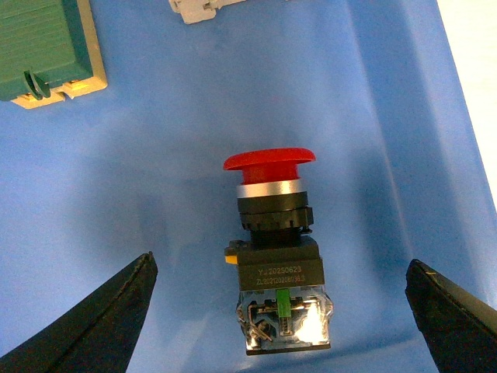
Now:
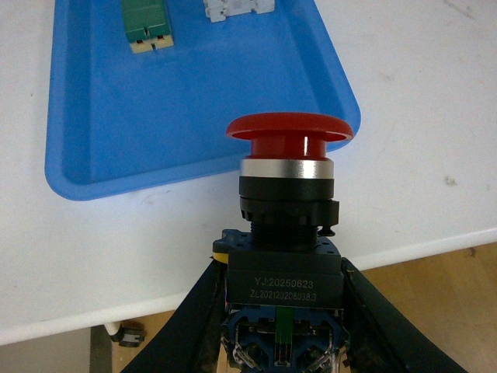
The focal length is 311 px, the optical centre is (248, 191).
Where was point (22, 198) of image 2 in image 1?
out of view
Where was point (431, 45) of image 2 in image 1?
out of view
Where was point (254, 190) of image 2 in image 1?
moved
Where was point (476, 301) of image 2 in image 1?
hidden
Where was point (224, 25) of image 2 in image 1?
[211, 26]
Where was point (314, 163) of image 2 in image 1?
moved
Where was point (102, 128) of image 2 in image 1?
out of view
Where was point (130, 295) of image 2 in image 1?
out of view
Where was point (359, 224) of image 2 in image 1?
out of view
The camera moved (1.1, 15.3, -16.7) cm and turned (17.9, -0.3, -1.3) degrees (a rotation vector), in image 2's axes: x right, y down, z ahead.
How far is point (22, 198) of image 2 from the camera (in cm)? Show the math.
In image 1: out of view, so can't triangulate
Depth: about 27.6 cm
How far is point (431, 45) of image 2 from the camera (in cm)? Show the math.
In image 1: out of view, so can't triangulate
Depth: about 32.5 cm
